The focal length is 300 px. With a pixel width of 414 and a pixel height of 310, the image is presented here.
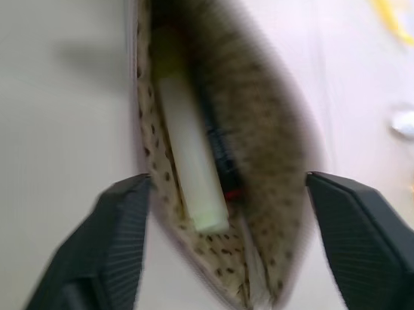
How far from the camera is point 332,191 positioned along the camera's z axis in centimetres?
8.3

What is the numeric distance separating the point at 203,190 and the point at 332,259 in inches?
4.55

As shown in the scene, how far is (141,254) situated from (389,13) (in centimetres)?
55.9

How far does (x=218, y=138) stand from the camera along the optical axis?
20.4 centimetres

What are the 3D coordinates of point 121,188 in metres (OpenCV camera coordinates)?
(-0.025, 0.010, 0.084)

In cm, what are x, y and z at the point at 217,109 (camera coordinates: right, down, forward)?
(0.7, -2.9, 19.3)

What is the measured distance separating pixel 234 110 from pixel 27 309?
0.498 feet

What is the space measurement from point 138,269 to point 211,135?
5.17 inches

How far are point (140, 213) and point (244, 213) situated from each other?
13.7cm

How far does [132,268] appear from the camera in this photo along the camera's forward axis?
2.93 inches

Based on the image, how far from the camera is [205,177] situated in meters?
0.194

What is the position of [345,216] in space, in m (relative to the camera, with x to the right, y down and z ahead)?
(0.035, 0.015, 0.075)

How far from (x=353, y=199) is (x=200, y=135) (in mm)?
130

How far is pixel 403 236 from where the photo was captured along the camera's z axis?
0.205 feet

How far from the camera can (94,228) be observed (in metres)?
0.066

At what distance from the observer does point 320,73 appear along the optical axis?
33.4cm

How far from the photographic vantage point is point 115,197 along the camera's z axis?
7.7 cm

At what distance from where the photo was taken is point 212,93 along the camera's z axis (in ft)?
0.619
